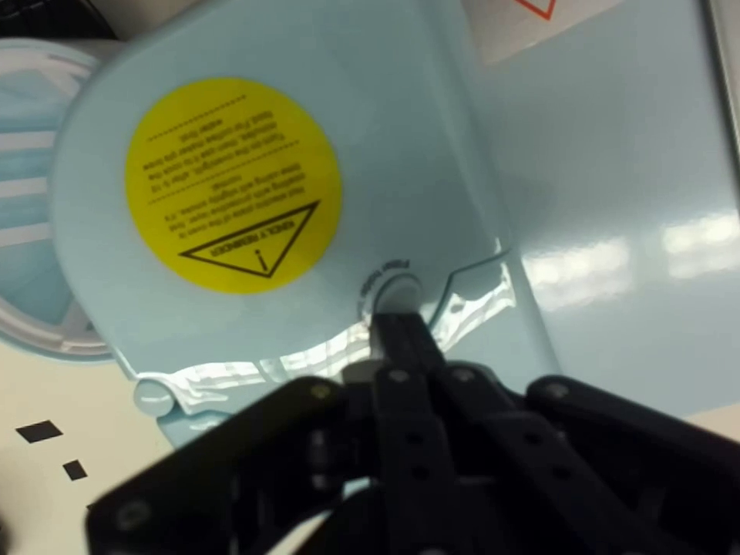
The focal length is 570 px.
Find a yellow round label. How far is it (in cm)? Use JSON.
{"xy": [230, 172], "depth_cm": 16.5}
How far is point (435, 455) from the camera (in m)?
0.094
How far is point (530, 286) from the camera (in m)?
0.172
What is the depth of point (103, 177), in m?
0.172
